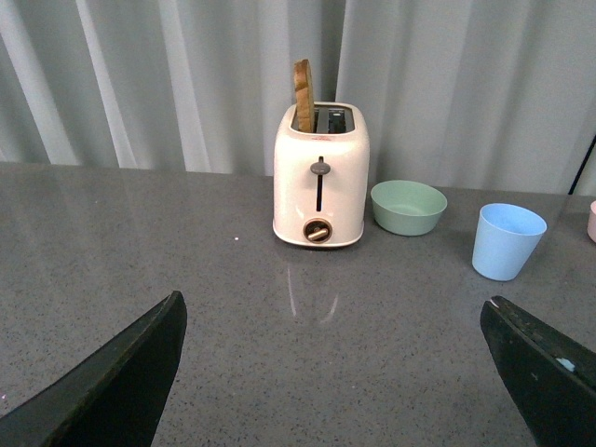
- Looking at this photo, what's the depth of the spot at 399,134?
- Depth: 70.2 centimeters.
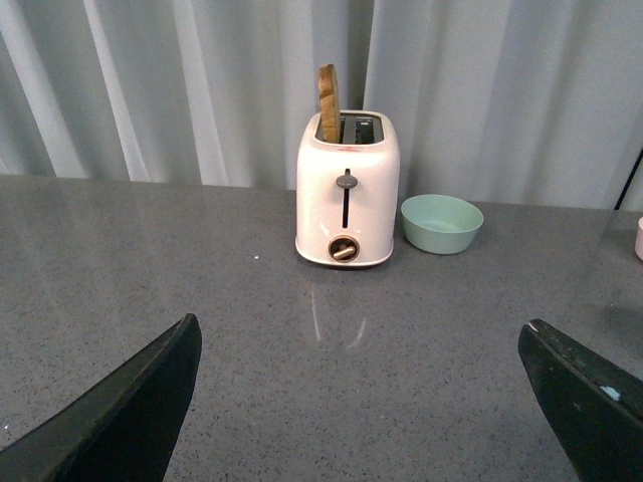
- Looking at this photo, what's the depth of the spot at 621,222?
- Depth: 68.4 centimeters.
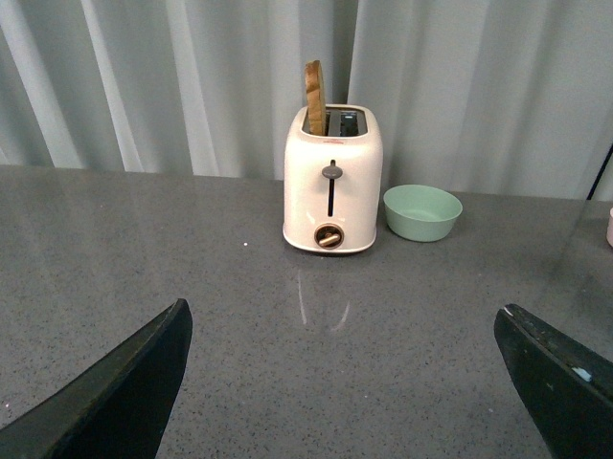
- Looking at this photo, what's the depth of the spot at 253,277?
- Depth: 50.5 centimeters.
